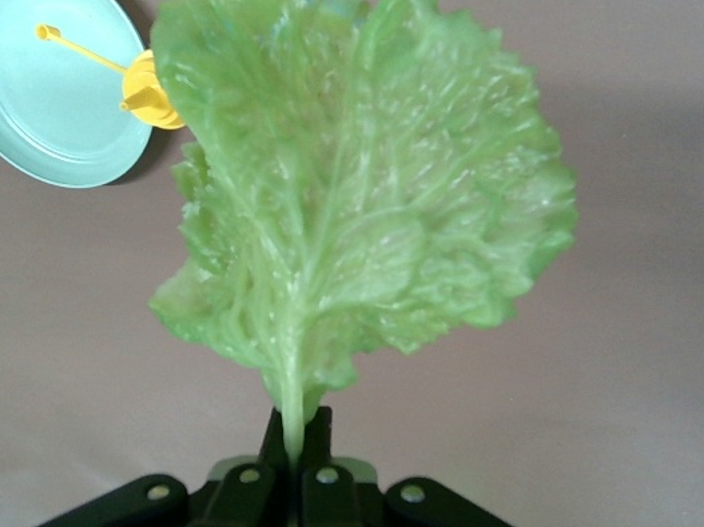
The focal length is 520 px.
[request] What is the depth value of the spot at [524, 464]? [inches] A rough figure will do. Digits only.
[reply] 23
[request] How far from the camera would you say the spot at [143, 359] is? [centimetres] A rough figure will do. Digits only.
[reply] 60
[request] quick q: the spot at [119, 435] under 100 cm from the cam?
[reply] yes
